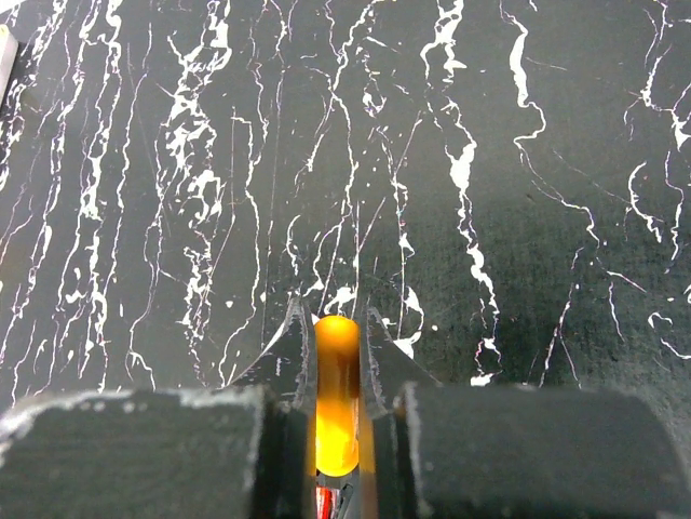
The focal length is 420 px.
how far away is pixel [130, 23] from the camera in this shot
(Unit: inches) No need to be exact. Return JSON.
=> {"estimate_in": 17}
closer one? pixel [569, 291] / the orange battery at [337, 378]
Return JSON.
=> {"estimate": "orange battery at [337, 378]"}
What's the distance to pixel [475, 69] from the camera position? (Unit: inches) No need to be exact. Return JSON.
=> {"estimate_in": 10}
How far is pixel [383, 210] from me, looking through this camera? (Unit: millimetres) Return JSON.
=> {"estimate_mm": 252}
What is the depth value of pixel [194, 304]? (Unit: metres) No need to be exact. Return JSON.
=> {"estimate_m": 0.29}
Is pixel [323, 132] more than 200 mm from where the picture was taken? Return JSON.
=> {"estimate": true}
